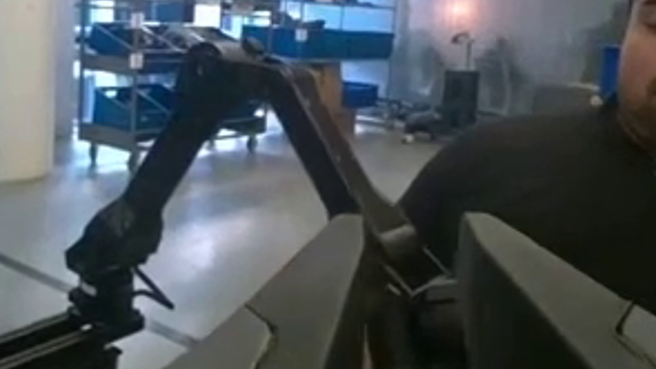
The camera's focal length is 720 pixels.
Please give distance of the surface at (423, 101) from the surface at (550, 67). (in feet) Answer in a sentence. The vector from the surface at (423, 101) to the surface at (550, 67) has a length of 3.2 ft.
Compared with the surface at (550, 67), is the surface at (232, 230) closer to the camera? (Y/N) Y
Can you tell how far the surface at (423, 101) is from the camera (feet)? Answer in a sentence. The range from the camera to the surface at (423, 101) is 18.0 ft.
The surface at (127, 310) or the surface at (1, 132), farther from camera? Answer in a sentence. In this photo, of the surface at (127, 310) and the surface at (1, 132), the more distant one is the surface at (1, 132).
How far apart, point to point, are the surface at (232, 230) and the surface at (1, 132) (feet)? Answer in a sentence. Measured in 3D, the distance from the surface at (232, 230) to the surface at (1, 132) is 5.3 ft.
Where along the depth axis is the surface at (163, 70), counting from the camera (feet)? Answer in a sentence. As far as I can tell, the surface at (163, 70) is 16.7 ft from the camera.
